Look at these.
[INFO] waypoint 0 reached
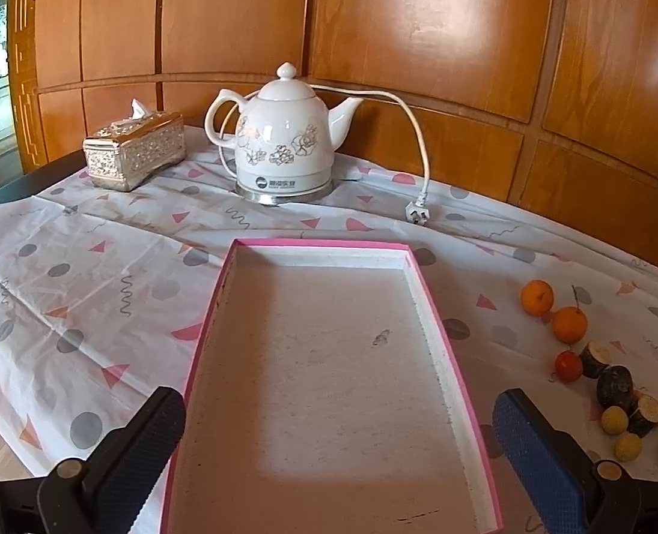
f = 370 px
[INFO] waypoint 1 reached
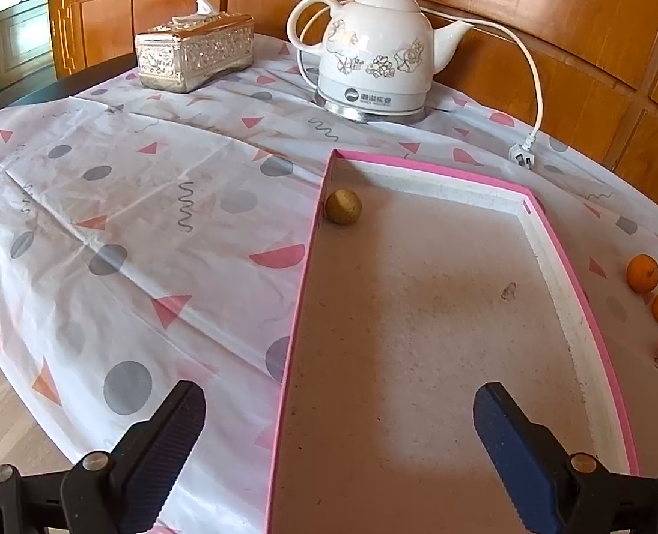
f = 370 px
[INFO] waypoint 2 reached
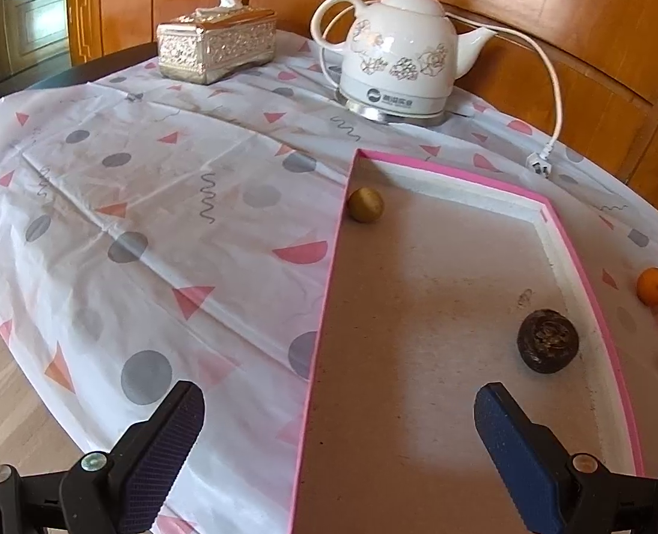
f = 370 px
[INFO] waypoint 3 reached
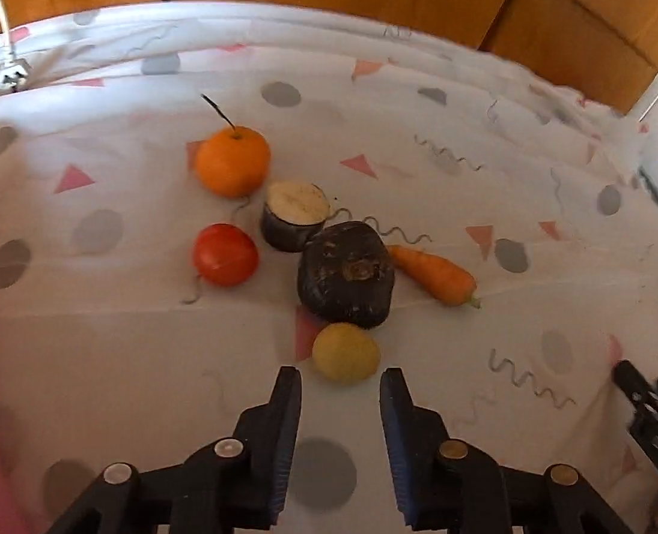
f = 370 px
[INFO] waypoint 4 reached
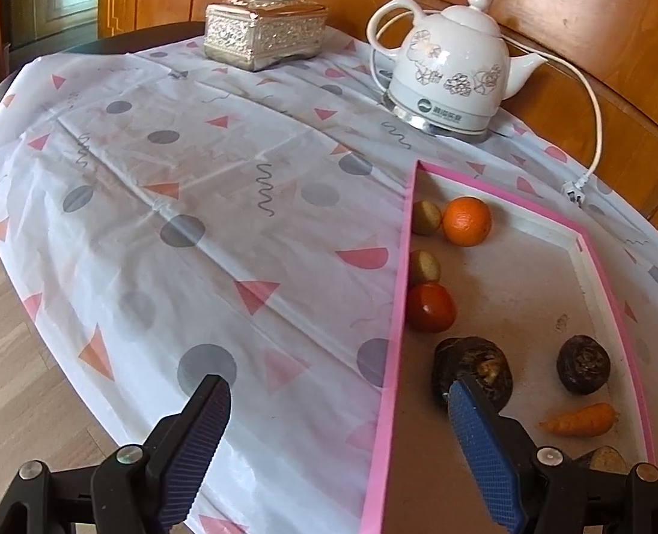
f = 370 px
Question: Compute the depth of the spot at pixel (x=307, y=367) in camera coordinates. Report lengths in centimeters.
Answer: 18.1

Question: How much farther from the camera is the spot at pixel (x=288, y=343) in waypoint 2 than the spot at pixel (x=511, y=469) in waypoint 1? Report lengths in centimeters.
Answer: 11.9

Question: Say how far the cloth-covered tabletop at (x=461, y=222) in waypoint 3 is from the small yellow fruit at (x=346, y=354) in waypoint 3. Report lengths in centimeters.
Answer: 13.6

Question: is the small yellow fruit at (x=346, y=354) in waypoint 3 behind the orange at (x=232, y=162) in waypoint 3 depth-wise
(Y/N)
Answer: N

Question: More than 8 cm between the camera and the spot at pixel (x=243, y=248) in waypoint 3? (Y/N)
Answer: Y

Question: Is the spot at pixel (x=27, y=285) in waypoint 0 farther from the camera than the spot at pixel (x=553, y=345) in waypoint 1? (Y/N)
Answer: Y

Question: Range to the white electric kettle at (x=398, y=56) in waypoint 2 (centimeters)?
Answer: 36.7

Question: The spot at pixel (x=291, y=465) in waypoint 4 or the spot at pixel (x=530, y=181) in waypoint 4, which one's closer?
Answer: spot at pixel (x=291, y=465) in waypoint 4

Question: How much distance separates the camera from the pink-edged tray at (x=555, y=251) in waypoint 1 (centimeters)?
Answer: 24.5

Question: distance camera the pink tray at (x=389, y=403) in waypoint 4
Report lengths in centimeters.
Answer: 14.9

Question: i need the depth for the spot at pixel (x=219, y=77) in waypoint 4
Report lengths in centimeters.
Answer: 42.6

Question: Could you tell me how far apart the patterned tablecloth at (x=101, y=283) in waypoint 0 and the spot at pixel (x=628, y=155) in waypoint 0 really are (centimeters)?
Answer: 71.9

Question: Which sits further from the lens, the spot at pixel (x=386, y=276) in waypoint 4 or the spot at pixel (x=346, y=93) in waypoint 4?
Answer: spot at pixel (x=346, y=93) in waypoint 4

